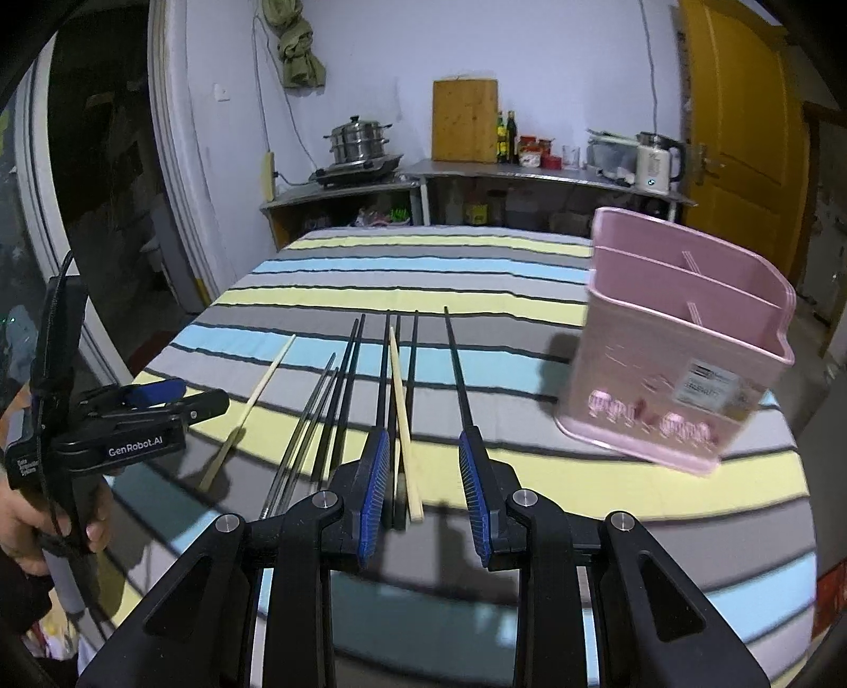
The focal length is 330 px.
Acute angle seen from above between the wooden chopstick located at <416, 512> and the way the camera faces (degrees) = 4
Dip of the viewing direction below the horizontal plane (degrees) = 38
